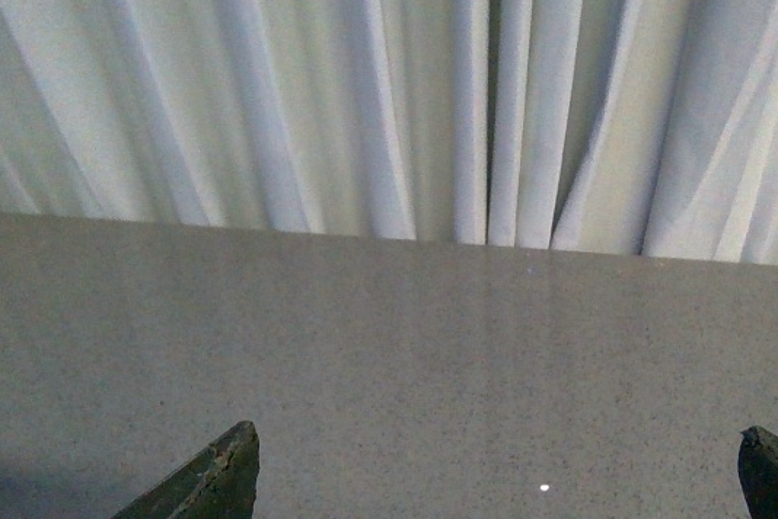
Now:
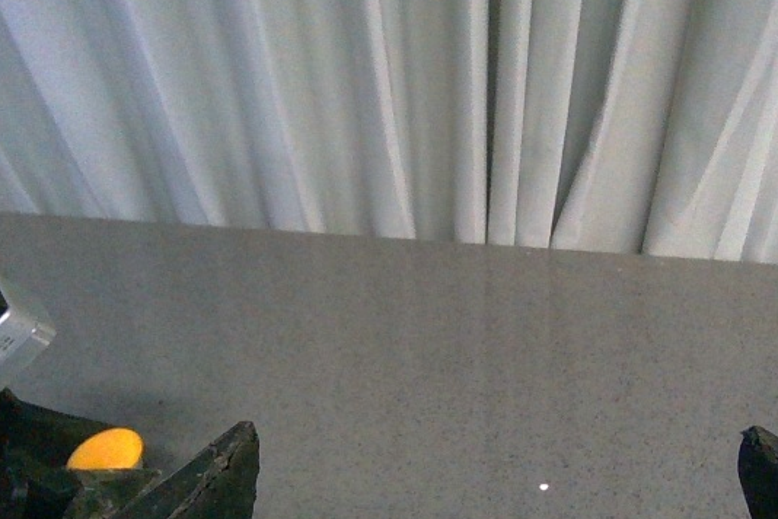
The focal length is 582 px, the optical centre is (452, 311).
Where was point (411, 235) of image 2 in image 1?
[411, 236]
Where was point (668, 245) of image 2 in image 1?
[667, 246]
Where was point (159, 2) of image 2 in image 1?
[160, 3]
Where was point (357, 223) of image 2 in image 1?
[357, 224]
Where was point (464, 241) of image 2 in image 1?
[463, 242]
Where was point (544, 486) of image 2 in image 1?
[544, 486]
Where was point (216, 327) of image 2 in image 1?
[216, 328]
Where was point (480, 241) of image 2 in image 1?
[479, 242]
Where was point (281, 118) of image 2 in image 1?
[282, 119]
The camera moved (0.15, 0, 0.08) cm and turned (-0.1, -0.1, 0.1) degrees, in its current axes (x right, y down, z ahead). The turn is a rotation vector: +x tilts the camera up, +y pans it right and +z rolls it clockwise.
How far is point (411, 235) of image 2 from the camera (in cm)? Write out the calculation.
Same point in image 1: (411, 236)
Lens distortion: small
Corrected for the turn = (411, 236) rotated by (0.1, 0.1, -0.1) degrees = (412, 235)
Disparity in x = 412 − 411 = 1 px, too small to triangulate
Estimated depth ≈ 71.3 cm
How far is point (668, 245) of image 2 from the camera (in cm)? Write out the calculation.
Same point in image 1: (667, 246)
Lens distortion: small
Corrected for the turn = (667, 246) rotated by (0.1, 0.1, -0.1) degrees = (668, 245)
Disparity in x = 668 − 668 = 0 px, too small to triangulate
Estimated depth ≈ 62.9 cm
